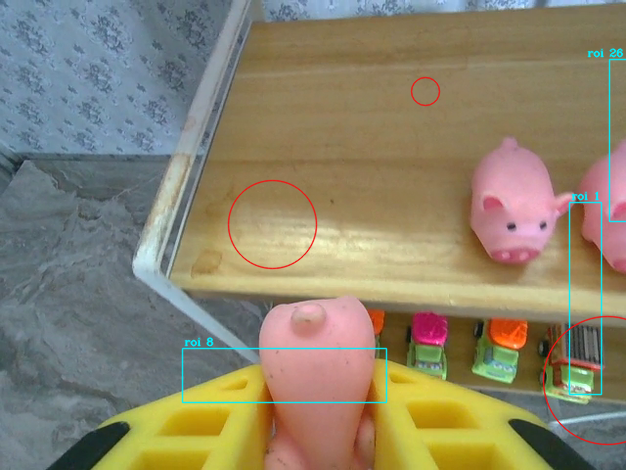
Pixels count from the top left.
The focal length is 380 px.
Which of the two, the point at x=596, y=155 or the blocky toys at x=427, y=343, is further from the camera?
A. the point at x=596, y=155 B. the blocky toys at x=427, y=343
B. the blocky toys at x=427, y=343

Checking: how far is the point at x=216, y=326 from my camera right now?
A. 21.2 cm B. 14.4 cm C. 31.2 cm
A. 21.2 cm

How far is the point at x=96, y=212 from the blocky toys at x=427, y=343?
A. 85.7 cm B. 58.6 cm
B. 58.6 cm

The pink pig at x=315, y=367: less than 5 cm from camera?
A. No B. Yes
A. No

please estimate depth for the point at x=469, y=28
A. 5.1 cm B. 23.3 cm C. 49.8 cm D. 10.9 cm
B. 23.3 cm

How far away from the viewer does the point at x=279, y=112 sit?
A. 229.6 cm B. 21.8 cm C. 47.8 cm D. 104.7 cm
B. 21.8 cm

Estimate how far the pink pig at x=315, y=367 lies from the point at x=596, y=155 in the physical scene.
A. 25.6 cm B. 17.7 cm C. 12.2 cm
B. 17.7 cm

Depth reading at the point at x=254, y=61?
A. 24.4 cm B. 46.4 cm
A. 24.4 cm

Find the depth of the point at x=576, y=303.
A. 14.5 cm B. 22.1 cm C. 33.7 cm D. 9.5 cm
A. 14.5 cm

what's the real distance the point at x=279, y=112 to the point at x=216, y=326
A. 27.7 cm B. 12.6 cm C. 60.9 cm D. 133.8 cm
B. 12.6 cm

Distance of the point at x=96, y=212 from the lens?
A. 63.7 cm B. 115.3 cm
A. 63.7 cm

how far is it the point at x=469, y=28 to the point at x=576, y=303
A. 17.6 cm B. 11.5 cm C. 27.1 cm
A. 17.6 cm

